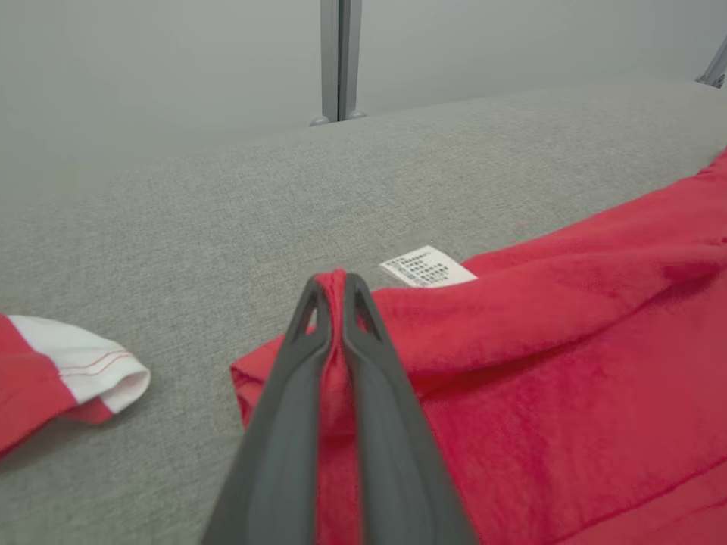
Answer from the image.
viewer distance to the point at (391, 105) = 26.1 inches
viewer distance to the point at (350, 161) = 10.4 inches
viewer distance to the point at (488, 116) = 12.6 inches
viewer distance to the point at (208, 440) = 5.1 inches
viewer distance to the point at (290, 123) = 23.8 inches
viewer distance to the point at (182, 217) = 8.6 inches
